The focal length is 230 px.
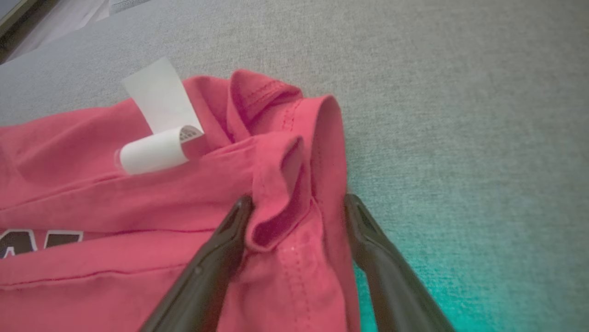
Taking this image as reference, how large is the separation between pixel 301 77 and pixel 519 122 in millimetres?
106

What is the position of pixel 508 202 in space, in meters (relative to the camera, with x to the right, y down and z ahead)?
(0.083, 0.007, 0.085)

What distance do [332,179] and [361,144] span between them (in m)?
0.024

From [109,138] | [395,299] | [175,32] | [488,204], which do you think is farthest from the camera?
[175,32]

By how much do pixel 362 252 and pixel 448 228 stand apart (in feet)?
0.122

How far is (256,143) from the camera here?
0.094 m

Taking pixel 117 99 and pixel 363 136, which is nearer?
pixel 363 136

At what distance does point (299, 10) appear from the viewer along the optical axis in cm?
15.7

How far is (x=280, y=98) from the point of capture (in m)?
0.106

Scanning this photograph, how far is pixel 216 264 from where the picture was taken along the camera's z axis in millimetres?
73

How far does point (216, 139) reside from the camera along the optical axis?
10.1 cm

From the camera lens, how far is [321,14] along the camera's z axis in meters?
0.150

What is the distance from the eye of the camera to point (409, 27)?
130mm

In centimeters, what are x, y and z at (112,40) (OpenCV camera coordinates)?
(-18.1, -14.3, 21.6)

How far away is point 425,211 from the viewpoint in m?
0.090

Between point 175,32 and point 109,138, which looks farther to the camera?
point 175,32

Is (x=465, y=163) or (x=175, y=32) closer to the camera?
(x=465, y=163)

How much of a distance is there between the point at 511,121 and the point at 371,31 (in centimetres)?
9.0

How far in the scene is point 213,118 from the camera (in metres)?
0.102

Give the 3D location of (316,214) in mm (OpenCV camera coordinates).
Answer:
(8, 12, 87)

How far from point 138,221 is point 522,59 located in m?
0.206

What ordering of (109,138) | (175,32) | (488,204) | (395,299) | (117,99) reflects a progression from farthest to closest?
1. (175,32)
2. (117,99)
3. (109,138)
4. (488,204)
5. (395,299)

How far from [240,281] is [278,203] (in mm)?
34
